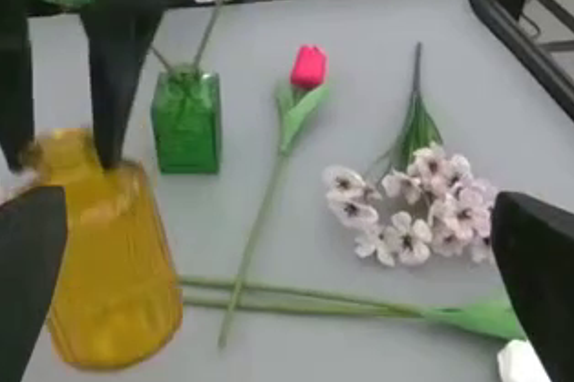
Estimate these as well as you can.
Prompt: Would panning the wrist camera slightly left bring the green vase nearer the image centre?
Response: Yes

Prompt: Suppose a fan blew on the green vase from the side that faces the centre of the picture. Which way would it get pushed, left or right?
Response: Left

